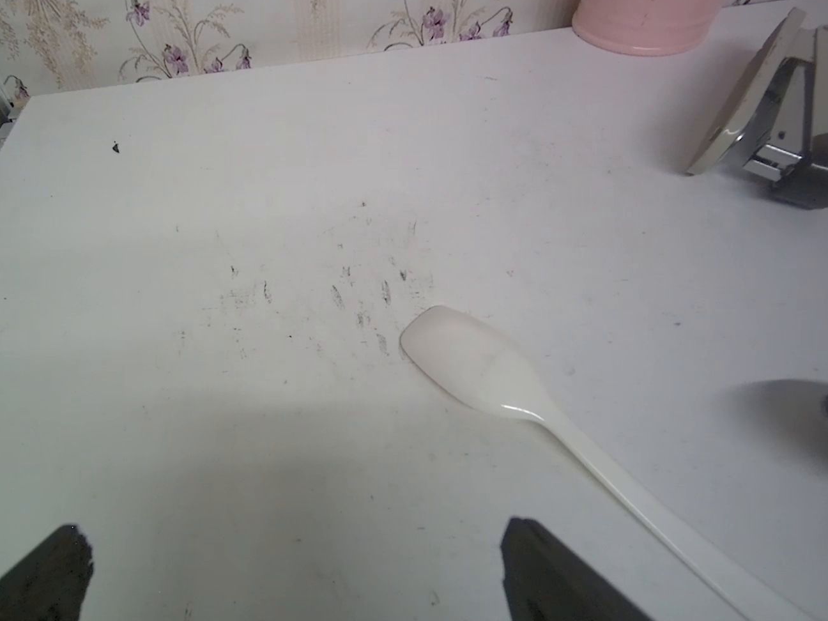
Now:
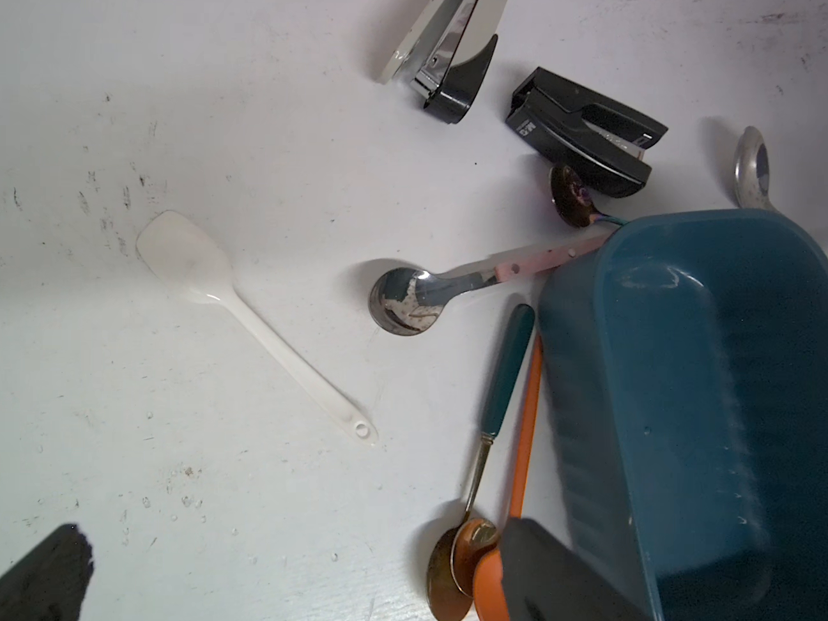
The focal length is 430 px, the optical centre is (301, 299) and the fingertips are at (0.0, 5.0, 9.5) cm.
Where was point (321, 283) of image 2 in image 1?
[690, 410]
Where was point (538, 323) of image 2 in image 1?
out of view
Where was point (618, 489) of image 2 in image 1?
out of view
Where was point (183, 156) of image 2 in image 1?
[449, 252]
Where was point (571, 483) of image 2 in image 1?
out of view
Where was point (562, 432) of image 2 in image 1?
out of view
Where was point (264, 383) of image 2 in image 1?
[634, 569]
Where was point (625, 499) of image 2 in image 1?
out of view
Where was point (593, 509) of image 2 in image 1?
out of view
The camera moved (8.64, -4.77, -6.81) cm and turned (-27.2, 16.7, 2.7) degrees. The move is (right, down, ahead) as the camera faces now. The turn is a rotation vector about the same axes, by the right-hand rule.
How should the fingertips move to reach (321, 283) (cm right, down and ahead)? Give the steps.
Match in image 1: (690, 410)
Lens distortion: small
With the camera's turn undone = (690, 410) rotated by (27.2, -16.7, -2.7) degrees = (505, 187)
Shift in x = 505 − 321 = 184 px
Pixels from centre = 505 − 301 = 204 px
Depth = (focal length × move right − pixels from centre × move ahead) ÷ shift = (430 × 8.64 − 204 × (-6.81)) ÷ 184 = (3715.2 − (-1389.24)) ÷ 184 = 5104.44 ÷ 184 = 27.7 cm
Right of the camera = (x − centre x) × depth ÷ focal length = (321 − 301) × 27.7 ÷ 430 = 1.3 cm
Down from the camera = (y − centre y) × depth ÷ focal length = (283 − 299) × 27.7 ÷ 430 = -1.0 cm
Offset = (right, down, depth) − fingertips = (1.3, -1.0, 27.7) − (0.0, 5.0, 9.5) = (1.3, -6.0, 18.2) cm
Between the fingers? no
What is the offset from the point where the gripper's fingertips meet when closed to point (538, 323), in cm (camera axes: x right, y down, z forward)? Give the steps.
Match in image 1: out of view, so can't triangulate
Depth by eye ≈ 28.9 cm
Right of the camera = (x − centre x) × depth ÷ focal length = (538 − 301) × 28.9 ÷ 430 = 15.9 cm
Down from the camera = (y − centre y) × depth ÷ focal length = (323 − 299) × 28.9 ÷ 430 = 1.6 cm
Offset = (right, down, depth) − fingertips = (15.9, 1.6, 28.9) − (0.0, 5.0, 9.5) = (15.9, -3.4, 19.4) cm
Between the fingers? no
